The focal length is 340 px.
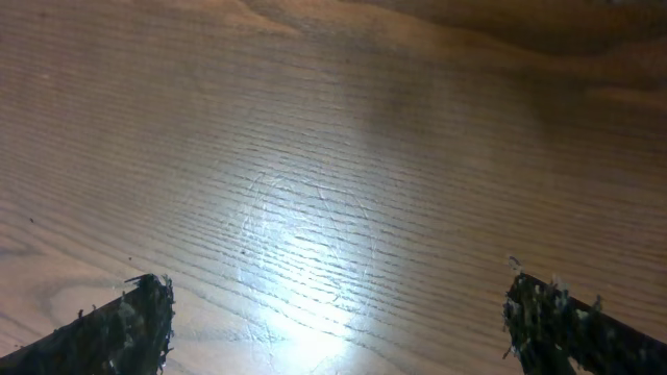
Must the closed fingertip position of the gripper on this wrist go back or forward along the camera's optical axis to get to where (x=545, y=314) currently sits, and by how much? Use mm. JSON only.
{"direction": "back", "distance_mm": 17}

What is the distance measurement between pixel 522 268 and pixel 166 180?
211 millimetres

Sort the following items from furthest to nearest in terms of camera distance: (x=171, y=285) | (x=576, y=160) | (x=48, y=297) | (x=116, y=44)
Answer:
(x=48, y=297), (x=171, y=285), (x=116, y=44), (x=576, y=160)

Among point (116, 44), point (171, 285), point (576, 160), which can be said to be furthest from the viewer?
point (171, 285)

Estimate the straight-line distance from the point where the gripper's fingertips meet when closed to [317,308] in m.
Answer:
0.120

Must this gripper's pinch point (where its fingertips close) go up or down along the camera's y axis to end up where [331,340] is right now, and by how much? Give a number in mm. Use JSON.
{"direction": "down", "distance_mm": 61}

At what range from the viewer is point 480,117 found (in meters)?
0.165

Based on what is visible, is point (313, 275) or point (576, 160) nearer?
point (576, 160)

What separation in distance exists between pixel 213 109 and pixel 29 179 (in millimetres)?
153

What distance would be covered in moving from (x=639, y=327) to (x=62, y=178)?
0.352 meters

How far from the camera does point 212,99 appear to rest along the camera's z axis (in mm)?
192

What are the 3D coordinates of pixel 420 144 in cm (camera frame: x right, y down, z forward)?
(4.6, -2.1, 17.4)

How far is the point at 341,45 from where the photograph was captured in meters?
0.171

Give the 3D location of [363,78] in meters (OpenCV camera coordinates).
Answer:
(0.017, -0.055, 0.172)

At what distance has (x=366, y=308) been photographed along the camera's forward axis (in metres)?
0.201

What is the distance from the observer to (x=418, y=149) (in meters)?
0.174

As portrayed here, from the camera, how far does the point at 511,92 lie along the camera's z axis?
16.0 centimetres

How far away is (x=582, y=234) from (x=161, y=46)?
0.808 feet

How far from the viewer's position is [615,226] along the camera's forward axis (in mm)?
163

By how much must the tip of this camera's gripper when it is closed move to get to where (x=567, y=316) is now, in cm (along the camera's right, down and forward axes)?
(5.1, -0.7, -2.3)

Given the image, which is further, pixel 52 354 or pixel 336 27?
pixel 336 27

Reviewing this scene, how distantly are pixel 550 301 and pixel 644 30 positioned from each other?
5.59 inches

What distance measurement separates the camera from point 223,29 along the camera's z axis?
18.2 centimetres

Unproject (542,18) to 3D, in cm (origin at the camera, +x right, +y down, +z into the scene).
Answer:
(9.5, -7.5, 15.1)

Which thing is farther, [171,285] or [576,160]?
[171,285]

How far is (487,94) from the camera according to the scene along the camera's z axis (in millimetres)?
162

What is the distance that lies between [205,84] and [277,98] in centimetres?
4.4
